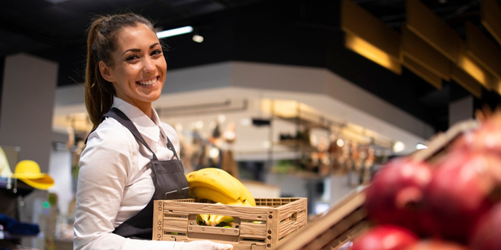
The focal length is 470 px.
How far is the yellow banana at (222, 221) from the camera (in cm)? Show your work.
Endpoints: (209, 220), (233, 221)
Physical span ≈ 7.5 cm
Apparent span = √((233 - 209)² + (221 - 220)²) = 24 px
Depth = focal length · physical span / apparent span = 470 · 7.5 / 24 = 146.9 cm
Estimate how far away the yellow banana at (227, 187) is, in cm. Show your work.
Endpoints: (191, 188), (255, 199)
Physical span ≈ 22.6 cm
Apparent span = √((255 - 191)² + (199 - 188)²) = 65 px
Depth = focal length · physical span / apparent span = 470 · 22.6 / 65 = 163.4 cm
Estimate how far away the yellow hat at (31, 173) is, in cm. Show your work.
Endpoints: (16, 165), (54, 185)
Physical span ≈ 34.5 cm
Apparent span = √((54 - 16)² + (185 - 165)²) = 43 px
Depth = focal length · physical span / apparent span = 470 · 34.5 / 43 = 377.1 cm
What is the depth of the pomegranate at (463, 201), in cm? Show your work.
Endpoints: (481, 154), (440, 235)
Physical span ≈ 8.2 cm
Apparent span = √((481 - 440)² + (235 - 154)²) = 91 px
Depth = focal length · physical span / apparent span = 470 · 8.2 / 91 = 42.4 cm
